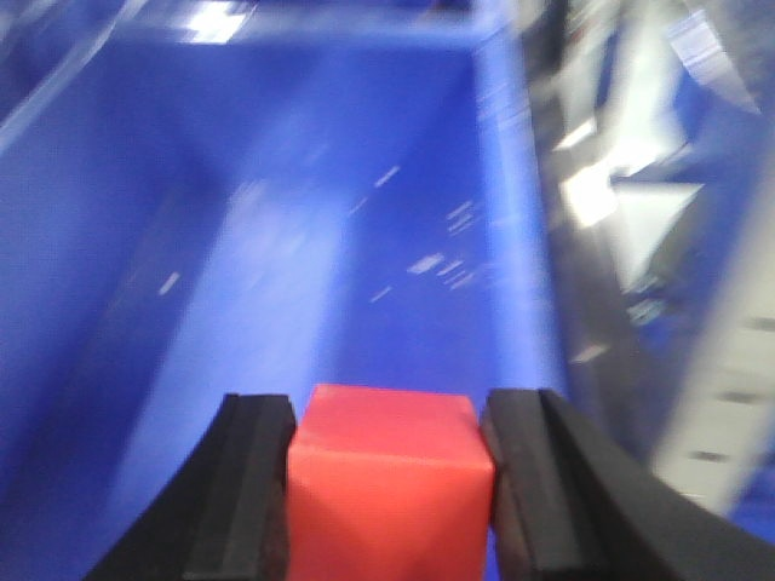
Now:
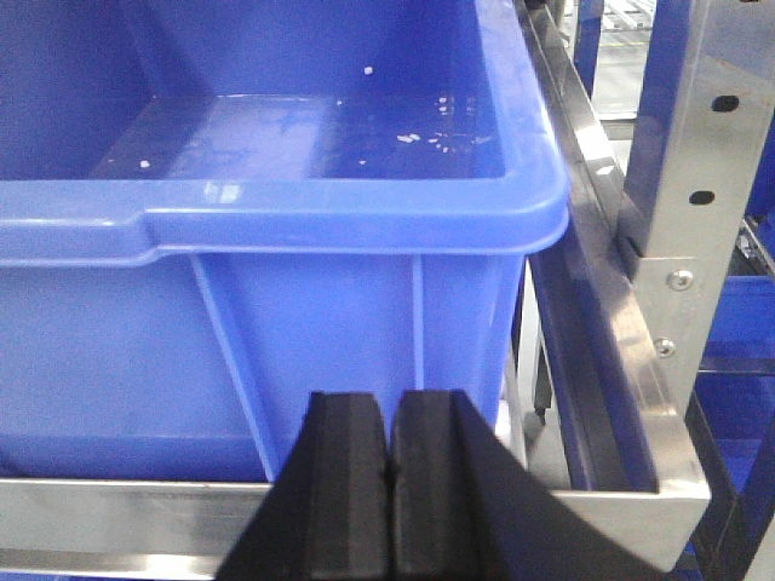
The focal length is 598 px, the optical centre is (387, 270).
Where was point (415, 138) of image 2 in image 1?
[432, 263]
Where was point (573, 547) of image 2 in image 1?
on the gripper
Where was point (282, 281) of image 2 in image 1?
out of view
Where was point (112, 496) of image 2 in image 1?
out of view
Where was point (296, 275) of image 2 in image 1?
out of view
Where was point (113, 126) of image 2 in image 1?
[133, 237]
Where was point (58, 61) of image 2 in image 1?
[82, 198]
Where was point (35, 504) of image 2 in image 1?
out of view
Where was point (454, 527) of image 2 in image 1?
on the gripper
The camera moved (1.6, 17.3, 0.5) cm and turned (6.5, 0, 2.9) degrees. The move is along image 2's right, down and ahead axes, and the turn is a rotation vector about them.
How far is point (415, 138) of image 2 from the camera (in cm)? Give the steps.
Match in image 1: (432, 263)
Lens distortion: small
With the camera's turn undone = (432, 263) rotated by (-6.5, 0, -2.9) degrees = (434, 329)
Shift in y = 329 - 138 = 191 px
Pixels from centre = 329 - 270 = 59 px
Depth = (focal length × move down - pixels from centre × move ahead) / shift = (598 × 17.3 - 59 × 0.5) / 191 = (10345.4 - 29.5) / 191 = 10315.9 / 191 = 54.0 cm
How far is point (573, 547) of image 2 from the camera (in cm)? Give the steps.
Match in image 1: it moves with the camera, so can't triangulate
Estimated depth ≈ 7.0 cm
